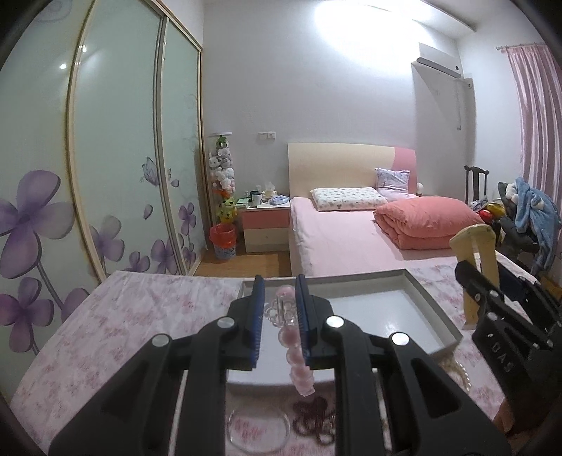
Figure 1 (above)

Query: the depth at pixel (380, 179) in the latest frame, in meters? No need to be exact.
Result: 2.0 m
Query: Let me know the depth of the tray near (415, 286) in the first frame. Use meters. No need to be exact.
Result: 0.3 m
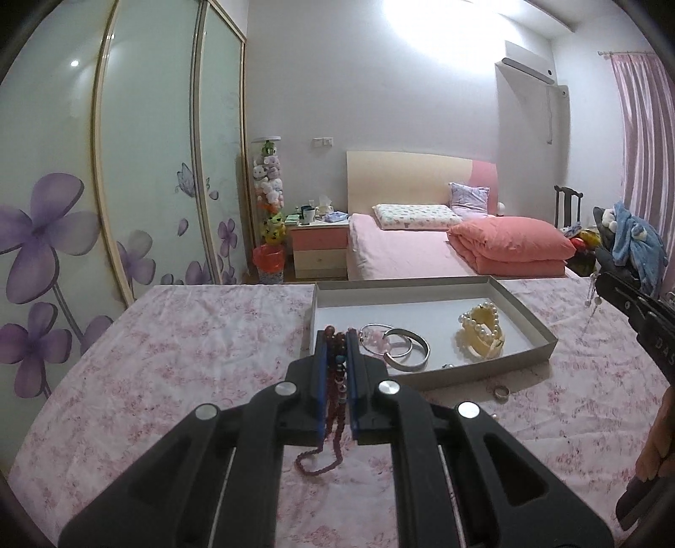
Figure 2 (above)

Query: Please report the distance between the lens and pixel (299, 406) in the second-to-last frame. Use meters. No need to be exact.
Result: 0.2 m
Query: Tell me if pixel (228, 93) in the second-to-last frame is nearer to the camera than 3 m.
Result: yes
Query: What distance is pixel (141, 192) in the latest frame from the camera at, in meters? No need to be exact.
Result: 0.8 m
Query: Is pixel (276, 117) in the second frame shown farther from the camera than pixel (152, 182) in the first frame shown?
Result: yes
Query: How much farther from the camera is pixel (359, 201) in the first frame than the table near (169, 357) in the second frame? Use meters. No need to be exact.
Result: 1.5 m
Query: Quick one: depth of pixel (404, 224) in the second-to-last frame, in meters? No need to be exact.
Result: 1.1 m
